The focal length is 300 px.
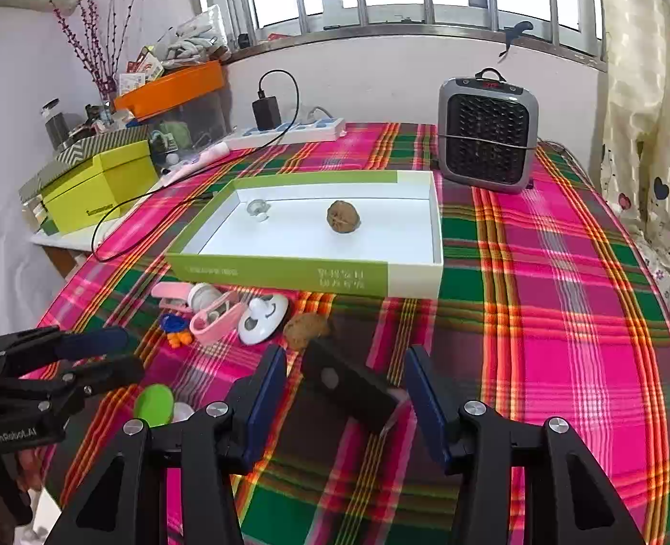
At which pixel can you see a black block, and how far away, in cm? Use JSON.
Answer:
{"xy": [350, 387], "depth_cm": 14.9}

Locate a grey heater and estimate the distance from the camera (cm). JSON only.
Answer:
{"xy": [489, 133], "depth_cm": 26.1}

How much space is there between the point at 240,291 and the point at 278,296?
0.169ft

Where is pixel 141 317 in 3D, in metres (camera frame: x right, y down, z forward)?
(-0.188, 0.042, 0.240)

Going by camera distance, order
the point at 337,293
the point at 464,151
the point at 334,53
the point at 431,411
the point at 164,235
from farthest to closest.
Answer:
the point at 334,53, the point at 164,235, the point at 464,151, the point at 337,293, the point at 431,411

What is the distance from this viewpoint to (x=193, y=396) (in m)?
0.176

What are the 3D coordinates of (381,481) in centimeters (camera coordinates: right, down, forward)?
(2.4, 10.9, 12.5)

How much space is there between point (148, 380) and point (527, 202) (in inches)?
16.51

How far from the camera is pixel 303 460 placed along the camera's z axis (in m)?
0.139

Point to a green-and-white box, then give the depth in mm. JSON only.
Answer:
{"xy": [278, 272], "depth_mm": 221}

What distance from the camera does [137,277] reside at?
28.8 centimetres

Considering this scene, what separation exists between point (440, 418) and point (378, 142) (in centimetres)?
47.1

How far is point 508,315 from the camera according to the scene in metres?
0.186

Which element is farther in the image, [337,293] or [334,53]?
[334,53]

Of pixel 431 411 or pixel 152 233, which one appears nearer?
pixel 431 411

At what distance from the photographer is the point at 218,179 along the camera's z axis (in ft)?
1.460

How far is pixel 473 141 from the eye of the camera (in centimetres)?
27.6

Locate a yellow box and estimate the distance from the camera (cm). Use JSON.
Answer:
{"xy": [100, 186], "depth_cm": 38.6}

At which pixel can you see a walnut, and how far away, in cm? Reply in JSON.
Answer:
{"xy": [343, 215], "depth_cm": 26.5}

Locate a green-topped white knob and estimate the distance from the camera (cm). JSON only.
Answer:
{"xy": [154, 404], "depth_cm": 14.2}

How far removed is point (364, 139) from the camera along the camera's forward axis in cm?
47.8

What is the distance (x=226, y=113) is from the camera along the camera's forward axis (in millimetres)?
680

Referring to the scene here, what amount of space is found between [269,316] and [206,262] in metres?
0.086
